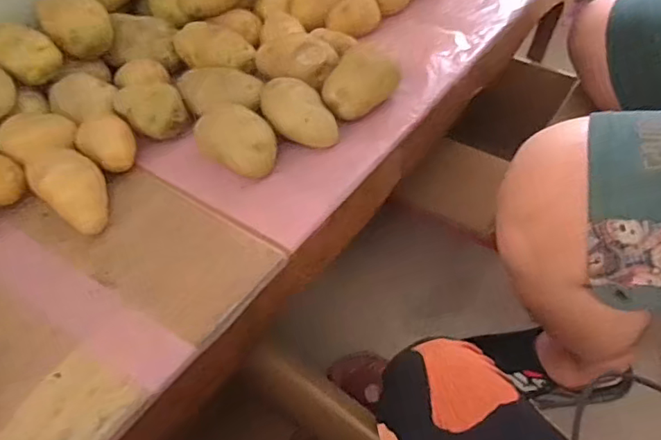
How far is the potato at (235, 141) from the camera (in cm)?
55.1
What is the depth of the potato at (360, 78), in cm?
59.5
